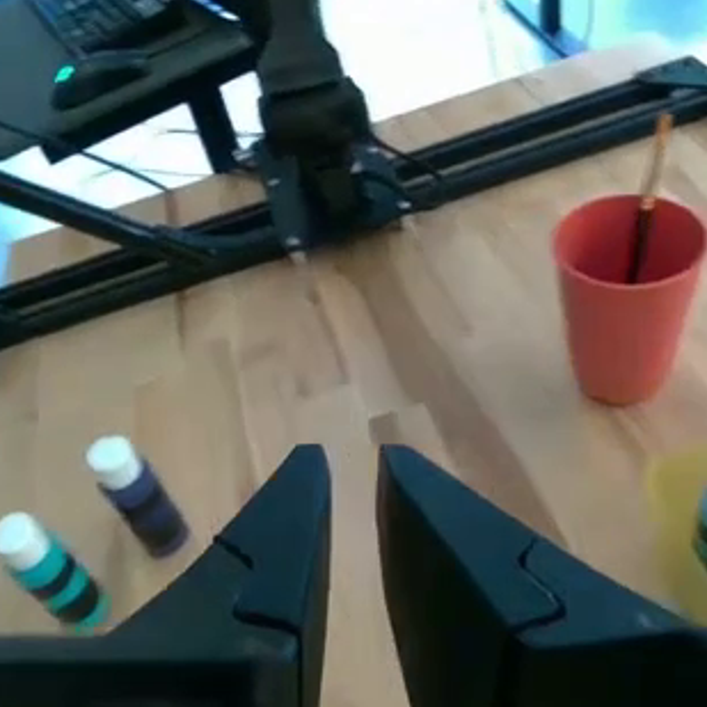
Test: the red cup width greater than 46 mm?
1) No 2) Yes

2) Yes

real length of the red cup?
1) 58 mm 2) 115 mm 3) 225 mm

2) 115 mm

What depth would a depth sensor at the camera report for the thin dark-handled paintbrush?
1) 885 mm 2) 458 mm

2) 458 mm

